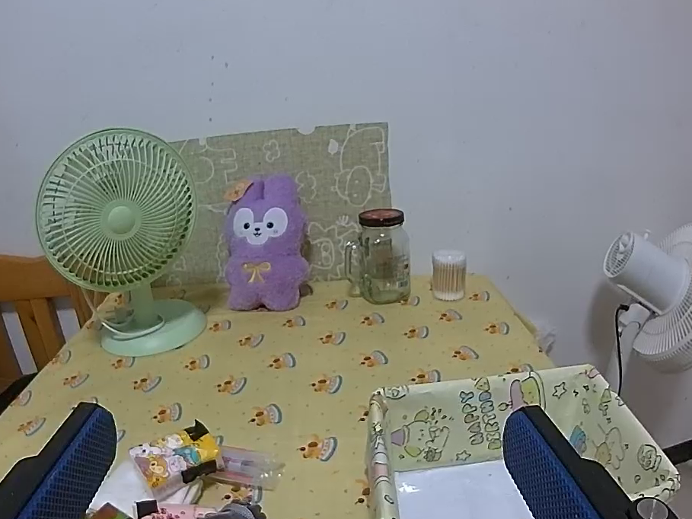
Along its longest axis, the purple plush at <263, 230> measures 0.221 m.
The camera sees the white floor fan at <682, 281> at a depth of 0.633 m.
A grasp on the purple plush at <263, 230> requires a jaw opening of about 0.120 m.
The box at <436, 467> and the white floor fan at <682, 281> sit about 0.625 m from each other.
